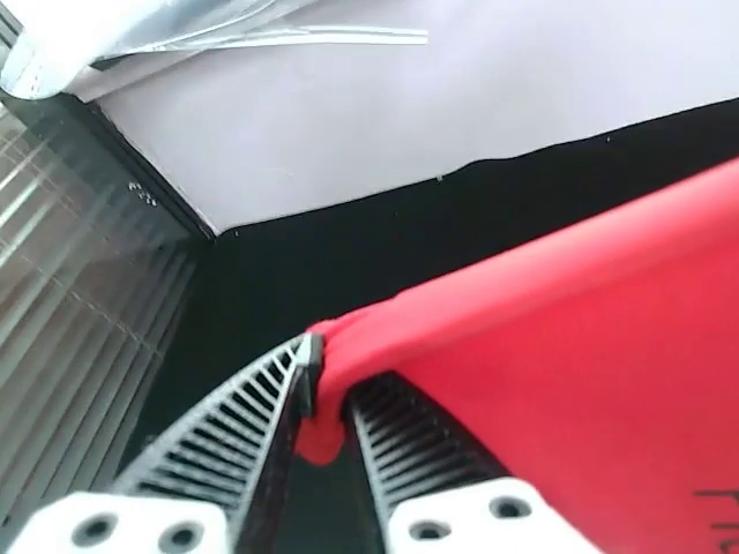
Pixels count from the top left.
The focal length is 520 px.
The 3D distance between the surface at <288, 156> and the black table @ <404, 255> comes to 7.4 inches.
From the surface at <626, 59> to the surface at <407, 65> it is 8.1 inches.
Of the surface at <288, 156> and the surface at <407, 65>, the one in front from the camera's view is the surface at <407, 65>.
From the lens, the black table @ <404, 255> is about 22.4 inches away.
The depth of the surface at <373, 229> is 24.5 inches.
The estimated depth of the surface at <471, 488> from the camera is 3.1 inches.
